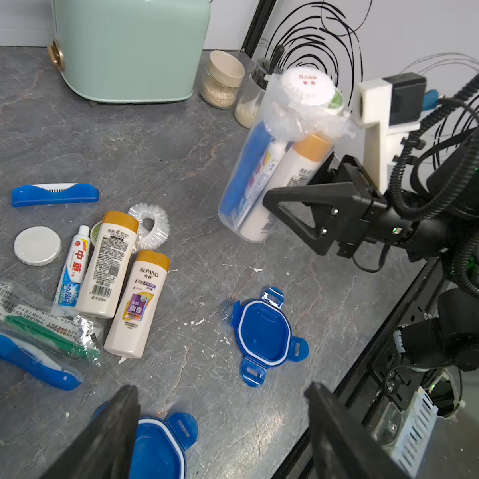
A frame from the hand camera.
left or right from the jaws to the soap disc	Right
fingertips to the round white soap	11.8 inches
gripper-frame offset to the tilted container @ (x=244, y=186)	Right 0.9 inches, then up 0.6 inches, then forward 7.7 inches
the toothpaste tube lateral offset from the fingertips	Left 6.6 inches
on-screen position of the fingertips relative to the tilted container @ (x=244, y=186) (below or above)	Below
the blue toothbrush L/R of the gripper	Left
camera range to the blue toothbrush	9.9 inches
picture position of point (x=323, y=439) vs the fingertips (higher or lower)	Lower
